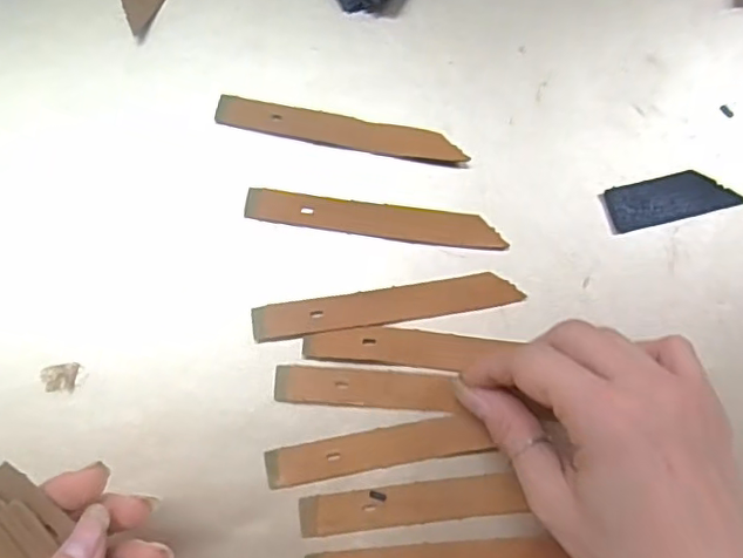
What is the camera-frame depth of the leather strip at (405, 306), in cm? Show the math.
Edge pixels: (252, 325), (515, 286)
Actual span across the view ≈ 12.4 cm
Span in the image = √((515 − 252)² + (325 − 286)²) = 266 px
Focal length ≈ 660 px
Distance from the camera = focal length × actual span ÷ span in the image = 660 × 12.4 ÷ 266 = 30.8 cm
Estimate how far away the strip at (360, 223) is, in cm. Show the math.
Edge pixels: (245, 203), (501, 236)
Actual span across the view ≈ 12.5 cm
Span in the image = √((501 − 245)² + (236 − 203)²) = 258 px
Distance from the camera = focal length × actual span ÷ span in the image = 660 × 12.5 ÷ 258 = 32.0 cm
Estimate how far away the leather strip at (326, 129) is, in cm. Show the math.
Edge pixels: (215, 110), (466, 155)
Actual span across the view ≈ 12.8 cm
Span in the image = √((466 − 215)² + (155 − 110)²) = 255 px
Distance from the camera = focal length × actual span ÷ span in the image = 660 × 12.8 ÷ 255 = 33.1 cm
